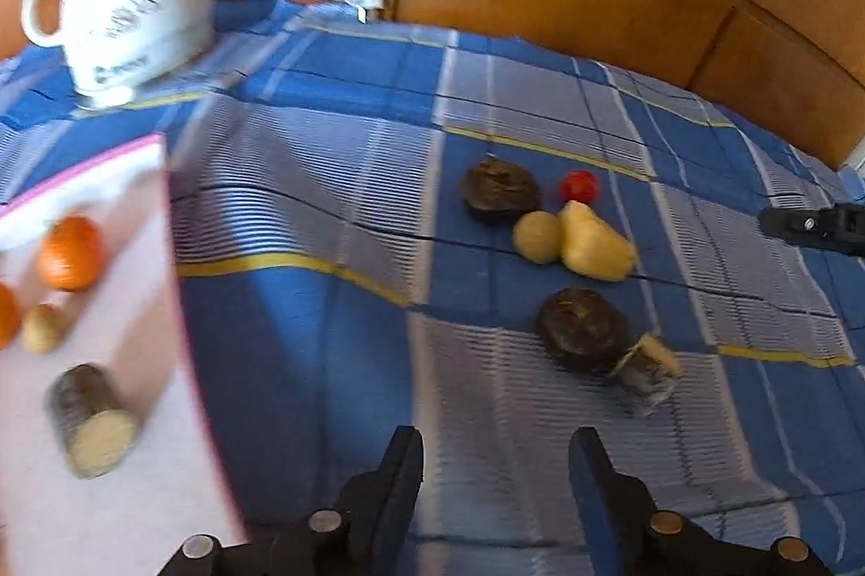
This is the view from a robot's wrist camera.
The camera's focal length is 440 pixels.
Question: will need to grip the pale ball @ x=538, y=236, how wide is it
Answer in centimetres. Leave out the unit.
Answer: 2.7

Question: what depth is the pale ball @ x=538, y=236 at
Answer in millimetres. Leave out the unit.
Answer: 229

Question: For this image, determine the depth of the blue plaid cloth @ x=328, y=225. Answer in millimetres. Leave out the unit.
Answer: 205

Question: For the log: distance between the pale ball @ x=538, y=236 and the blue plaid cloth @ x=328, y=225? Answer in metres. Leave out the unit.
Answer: 0.109

